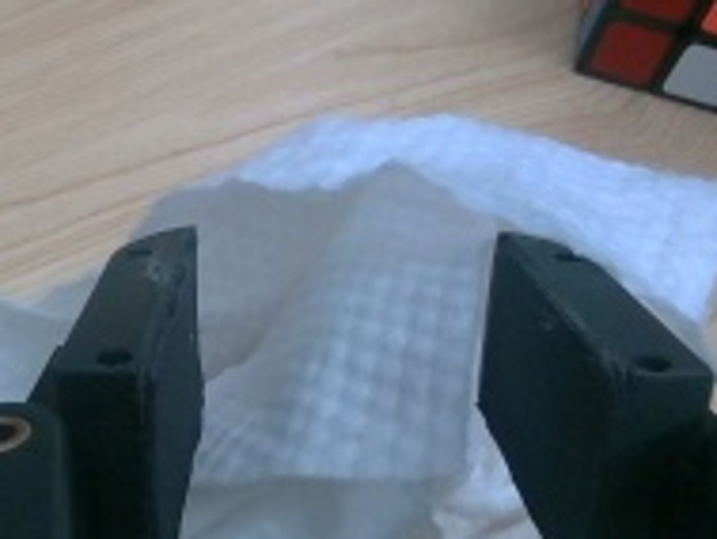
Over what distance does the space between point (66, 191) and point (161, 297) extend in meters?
0.091

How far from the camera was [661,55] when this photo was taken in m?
0.200

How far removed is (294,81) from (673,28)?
0.087 m

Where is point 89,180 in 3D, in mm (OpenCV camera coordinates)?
(-55, -18, 163)

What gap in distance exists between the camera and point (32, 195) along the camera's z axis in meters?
0.158

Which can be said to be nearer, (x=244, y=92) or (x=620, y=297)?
(x=620, y=297)

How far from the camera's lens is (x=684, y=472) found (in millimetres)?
74

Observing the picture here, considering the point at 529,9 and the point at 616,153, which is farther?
the point at 529,9

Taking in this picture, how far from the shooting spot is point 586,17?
0.215m

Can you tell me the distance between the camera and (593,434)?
0.075 metres

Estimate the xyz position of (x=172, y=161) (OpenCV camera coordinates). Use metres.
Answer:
(-0.039, -0.023, 0.170)

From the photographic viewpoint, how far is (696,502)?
72 millimetres

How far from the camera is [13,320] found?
0.428 feet

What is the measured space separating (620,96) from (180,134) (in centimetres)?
10.8

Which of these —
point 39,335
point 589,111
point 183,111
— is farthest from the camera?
point 589,111

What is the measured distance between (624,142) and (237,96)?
9.0cm

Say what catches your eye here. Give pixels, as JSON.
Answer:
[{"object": "crumpled white wipe", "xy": [525, 191]}]

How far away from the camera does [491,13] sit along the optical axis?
219 mm
